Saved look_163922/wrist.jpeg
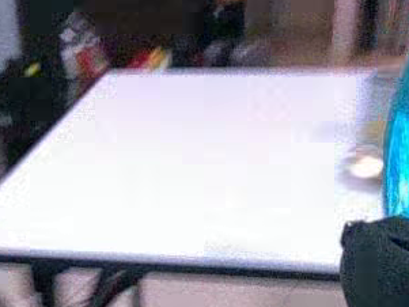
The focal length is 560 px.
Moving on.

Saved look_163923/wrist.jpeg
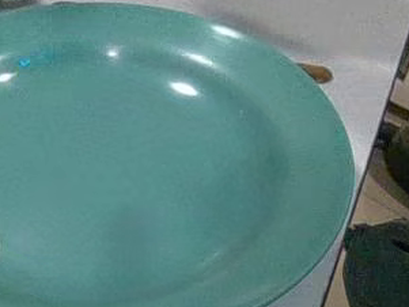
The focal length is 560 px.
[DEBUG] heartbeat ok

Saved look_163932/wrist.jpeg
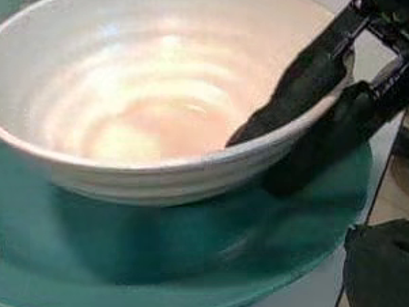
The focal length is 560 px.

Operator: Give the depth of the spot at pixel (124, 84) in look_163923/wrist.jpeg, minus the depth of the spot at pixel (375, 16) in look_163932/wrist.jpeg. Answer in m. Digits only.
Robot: 0.103
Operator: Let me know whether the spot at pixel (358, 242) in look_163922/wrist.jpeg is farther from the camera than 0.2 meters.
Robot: no
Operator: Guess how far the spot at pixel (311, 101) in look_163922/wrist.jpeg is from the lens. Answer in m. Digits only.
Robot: 0.871
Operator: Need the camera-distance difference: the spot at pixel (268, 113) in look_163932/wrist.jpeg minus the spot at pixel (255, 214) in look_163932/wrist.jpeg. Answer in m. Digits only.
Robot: -0.034
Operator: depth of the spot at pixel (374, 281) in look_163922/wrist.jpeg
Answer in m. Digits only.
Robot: 0.093
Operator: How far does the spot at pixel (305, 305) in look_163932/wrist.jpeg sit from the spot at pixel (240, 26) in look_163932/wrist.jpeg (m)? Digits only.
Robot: 0.132
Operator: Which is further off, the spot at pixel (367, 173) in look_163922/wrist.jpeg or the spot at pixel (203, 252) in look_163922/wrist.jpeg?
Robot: spot at pixel (367, 173) in look_163922/wrist.jpeg
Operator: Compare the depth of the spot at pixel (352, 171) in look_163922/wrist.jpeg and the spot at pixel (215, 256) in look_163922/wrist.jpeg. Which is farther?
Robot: spot at pixel (352, 171) in look_163922/wrist.jpeg
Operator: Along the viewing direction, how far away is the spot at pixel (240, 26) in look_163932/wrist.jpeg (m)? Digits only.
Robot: 0.271
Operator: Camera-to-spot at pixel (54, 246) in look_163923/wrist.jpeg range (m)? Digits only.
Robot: 0.215
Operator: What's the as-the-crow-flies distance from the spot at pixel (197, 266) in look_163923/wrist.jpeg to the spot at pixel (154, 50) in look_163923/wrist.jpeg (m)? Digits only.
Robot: 0.145
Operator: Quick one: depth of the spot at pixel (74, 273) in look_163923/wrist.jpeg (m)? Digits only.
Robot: 0.206
